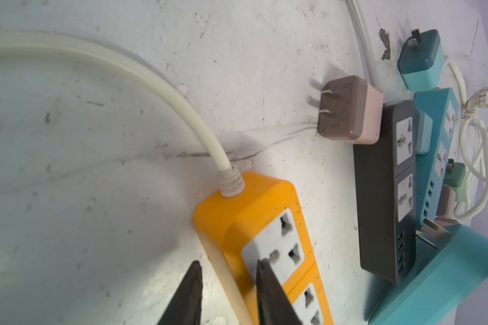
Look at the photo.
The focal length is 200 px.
- gripper-frame offset to the teal adapter @ (x=421, y=60): 7.8 inches right, then 3.0 inches up, then 6.6 inches forward.
